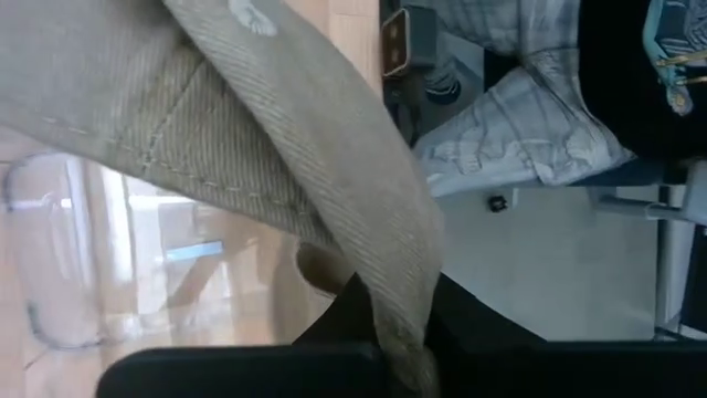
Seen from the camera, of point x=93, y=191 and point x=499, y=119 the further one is point x=499, y=119.
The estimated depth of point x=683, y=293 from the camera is 1547 mm.
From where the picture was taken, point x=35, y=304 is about 248 mm away.
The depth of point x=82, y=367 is 259 mm.
